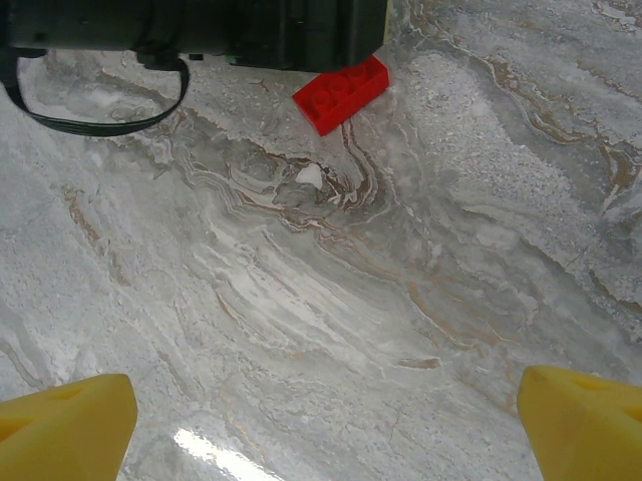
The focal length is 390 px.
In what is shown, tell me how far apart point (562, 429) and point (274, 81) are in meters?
0.308

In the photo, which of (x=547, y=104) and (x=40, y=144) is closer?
(x=547, y=104)

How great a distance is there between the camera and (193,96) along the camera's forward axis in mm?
337

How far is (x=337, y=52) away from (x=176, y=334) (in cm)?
21.5

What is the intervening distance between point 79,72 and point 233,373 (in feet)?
1.095

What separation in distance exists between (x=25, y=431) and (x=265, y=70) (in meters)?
0.314

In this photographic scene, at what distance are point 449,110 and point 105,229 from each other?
28.5 centimetres

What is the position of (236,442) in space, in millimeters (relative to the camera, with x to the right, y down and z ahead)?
(-55, 130, 250)

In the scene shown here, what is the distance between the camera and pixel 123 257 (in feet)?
1.016

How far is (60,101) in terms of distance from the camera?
37.7 cm

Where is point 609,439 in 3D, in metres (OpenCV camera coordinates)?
(0.049, 0.034, 0.066)

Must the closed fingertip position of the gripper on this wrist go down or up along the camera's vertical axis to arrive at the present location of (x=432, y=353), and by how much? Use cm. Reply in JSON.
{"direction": "down", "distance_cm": 3.2}

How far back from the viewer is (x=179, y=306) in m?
0.286

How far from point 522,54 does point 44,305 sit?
41.3cm

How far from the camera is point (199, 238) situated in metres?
0.297

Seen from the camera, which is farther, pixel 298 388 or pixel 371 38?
pixel 298 388

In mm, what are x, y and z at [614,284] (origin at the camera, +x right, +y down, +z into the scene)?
(167, 25, 222)

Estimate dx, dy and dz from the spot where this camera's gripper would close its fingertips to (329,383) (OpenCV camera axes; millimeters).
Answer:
(3, 54, 152)

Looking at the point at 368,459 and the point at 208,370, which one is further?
the point at 208,370

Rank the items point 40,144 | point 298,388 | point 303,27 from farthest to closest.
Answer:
point 40,144 → point 298,388 → point 303,27

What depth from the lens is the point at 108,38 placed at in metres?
0.159

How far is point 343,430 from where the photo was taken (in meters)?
0.236

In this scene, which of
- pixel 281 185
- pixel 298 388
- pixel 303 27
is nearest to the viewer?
pixel 303 27

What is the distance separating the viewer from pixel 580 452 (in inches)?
2.88

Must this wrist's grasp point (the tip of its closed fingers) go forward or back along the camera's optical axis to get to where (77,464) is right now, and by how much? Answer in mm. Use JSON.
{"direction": "back", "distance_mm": 20}

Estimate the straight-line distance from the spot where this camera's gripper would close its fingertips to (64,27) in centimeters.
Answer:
16.0

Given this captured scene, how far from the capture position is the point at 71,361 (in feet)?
0.970
